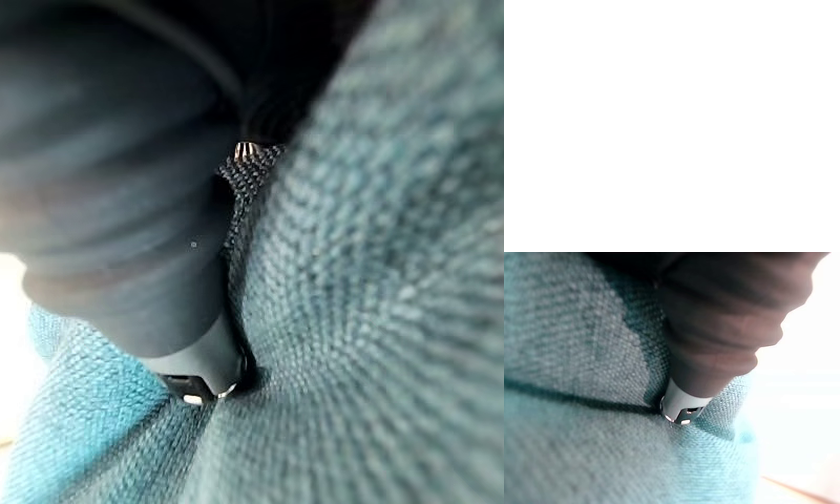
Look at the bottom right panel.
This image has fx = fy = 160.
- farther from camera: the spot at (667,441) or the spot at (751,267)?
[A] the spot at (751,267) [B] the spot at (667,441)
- B
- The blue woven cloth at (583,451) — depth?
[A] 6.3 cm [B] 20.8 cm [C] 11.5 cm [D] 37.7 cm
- A
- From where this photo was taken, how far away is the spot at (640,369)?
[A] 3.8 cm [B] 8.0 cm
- B
